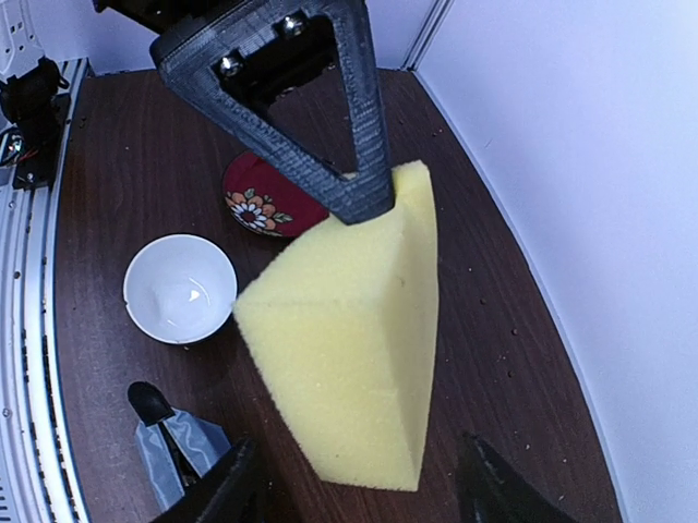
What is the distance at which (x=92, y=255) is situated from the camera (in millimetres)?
372

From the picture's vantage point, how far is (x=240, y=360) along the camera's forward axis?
382 millimetres

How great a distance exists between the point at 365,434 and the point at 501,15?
0.758 meters

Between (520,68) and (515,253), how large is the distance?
34.0cm

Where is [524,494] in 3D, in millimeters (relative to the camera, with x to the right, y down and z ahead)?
(35, 49, 60)

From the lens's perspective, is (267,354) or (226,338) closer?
(267,354)

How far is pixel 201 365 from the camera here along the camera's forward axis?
36.5 cm

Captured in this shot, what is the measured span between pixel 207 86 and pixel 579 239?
0.603 m

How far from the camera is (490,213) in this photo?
24.71 inches

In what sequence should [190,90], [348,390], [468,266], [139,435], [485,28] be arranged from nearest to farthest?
[348,390], [190,90], [139,435], [468,266], [485,28]

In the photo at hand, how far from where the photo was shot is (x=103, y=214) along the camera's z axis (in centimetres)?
40.1

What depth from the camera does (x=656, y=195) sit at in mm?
400

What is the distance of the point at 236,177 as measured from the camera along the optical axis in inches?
18.64

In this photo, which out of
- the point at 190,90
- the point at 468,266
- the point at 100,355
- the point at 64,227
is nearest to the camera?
the point at 190,90

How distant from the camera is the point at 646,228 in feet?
1.386

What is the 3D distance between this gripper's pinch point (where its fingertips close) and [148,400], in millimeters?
225

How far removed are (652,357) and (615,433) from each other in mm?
158

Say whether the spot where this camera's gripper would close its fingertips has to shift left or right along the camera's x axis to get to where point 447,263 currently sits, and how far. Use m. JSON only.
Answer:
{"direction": "right", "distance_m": 0.137}

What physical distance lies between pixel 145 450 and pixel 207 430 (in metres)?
0.065

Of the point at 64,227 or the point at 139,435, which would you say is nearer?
the point at 139,435

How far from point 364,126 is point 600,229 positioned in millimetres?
551

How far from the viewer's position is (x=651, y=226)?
0.414 m

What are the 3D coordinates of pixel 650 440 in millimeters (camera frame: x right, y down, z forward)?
(482, 296, 416)

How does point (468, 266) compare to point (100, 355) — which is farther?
point (468, 266)

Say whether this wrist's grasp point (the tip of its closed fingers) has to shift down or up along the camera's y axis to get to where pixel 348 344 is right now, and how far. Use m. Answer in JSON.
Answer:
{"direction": "up", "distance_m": 0.039}

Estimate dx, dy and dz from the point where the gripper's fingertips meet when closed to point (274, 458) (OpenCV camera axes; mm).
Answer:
(-86, 154, 251)

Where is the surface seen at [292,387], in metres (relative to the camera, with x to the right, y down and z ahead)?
(-0.013, 0.026, 0.073)
